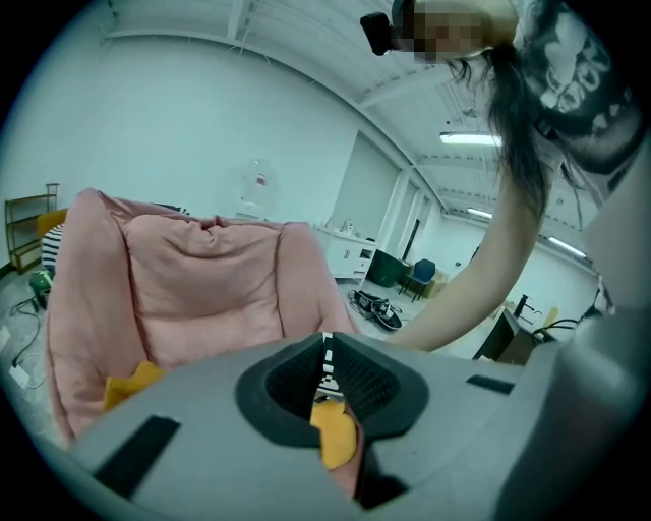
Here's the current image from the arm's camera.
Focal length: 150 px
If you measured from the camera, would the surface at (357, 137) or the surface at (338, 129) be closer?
The surface at (338, 129).

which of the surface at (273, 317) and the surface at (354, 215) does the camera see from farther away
The surface at (354, 215).

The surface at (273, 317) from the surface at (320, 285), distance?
0.16 m.

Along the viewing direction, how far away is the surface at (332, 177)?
2.08 m.

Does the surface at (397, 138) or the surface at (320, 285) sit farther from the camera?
The surface at (397, 138).

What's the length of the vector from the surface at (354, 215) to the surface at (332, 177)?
0.84 m.

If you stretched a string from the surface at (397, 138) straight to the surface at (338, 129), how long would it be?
1.22 m.

